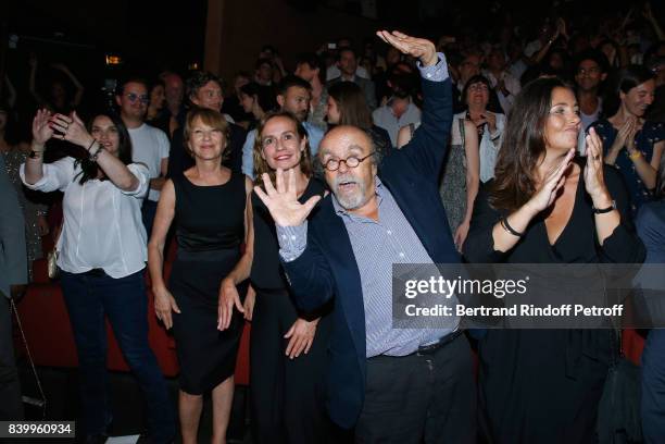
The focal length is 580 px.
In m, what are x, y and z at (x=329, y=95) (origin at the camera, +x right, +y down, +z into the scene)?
(-0.02, -0.83, 3.82)

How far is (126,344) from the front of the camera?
3.13m

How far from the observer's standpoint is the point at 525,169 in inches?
85.5

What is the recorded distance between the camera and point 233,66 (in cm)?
933

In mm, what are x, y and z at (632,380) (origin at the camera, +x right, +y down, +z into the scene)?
(1051, 553, 2025)

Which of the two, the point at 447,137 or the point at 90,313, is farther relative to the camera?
the point at 90,313

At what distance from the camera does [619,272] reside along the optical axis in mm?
1979

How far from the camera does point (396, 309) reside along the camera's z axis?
6.96ft

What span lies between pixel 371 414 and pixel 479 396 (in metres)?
0.45

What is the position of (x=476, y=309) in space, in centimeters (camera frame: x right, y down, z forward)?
(55, 33, 220)

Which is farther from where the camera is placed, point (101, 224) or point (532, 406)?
point (101, 224)

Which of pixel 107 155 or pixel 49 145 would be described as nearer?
pixel 107 155

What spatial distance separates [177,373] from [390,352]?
81.1 inches

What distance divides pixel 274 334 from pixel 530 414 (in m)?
1.11

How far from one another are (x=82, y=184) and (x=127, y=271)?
0.52m

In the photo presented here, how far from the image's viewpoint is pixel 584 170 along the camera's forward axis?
1.95 meters

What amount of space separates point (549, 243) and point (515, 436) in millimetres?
717

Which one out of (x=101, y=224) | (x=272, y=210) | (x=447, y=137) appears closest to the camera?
(x=272, y=210)

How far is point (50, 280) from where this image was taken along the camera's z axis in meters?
4.01

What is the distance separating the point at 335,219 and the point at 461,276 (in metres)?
0.53

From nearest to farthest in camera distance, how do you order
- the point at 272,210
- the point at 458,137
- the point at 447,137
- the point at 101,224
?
the point at 272,210
the point at 447,137
the point at 101,224
the point at 458,137

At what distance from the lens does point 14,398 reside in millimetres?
2867

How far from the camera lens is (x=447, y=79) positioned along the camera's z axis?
2.39 meters
